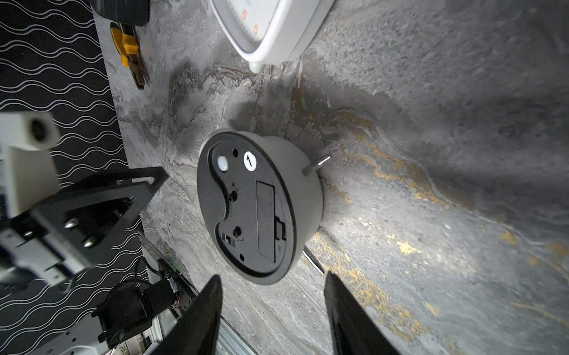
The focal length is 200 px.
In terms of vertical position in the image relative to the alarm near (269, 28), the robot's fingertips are further down.
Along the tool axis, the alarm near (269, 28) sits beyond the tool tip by 0.07 m.
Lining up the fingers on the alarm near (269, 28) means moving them 0.00 m left and 0.11 m up.
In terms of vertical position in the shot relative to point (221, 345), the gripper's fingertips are further up.
